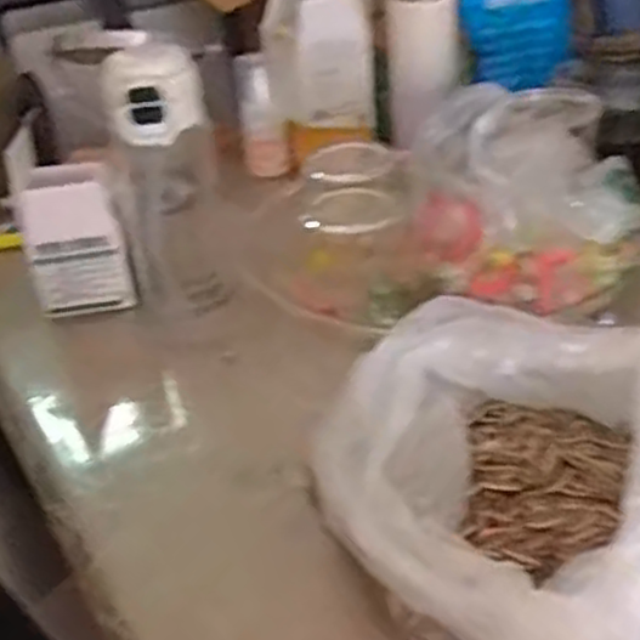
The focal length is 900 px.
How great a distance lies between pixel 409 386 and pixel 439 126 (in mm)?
239

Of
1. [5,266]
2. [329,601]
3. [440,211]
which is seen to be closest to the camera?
[329,601]

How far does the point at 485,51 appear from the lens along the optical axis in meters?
1.091

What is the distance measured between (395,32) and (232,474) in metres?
0.542

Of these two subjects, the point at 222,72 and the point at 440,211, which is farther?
the point at 222,72

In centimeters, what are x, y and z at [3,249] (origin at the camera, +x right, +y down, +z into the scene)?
(-32.6, -7.2, 93.1)

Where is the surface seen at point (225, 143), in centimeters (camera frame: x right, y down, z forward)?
(-13.9, -25.8, 132.6)

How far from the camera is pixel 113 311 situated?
0.803 metres

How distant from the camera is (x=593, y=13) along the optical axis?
1.122m

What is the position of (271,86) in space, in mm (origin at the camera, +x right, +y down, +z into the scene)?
(-54, -259, 1004)

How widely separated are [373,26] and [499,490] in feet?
2.185

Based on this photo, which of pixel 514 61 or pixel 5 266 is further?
pixel 514 61

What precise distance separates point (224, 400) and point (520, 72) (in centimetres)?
65.8

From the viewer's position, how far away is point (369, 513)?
42.6 centimetres

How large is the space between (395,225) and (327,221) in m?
0.074

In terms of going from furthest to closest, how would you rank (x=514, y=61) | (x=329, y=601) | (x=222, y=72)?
(x=222, y=72) > (x=514, y=61) > (x=329, y=601)

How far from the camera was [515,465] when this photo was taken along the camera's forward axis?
0.500 metres

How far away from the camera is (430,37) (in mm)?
944

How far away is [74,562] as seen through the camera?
1.801 feet

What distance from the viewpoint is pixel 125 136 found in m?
0.634

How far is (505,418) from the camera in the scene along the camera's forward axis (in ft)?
1.755

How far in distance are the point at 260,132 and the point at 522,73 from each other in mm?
355
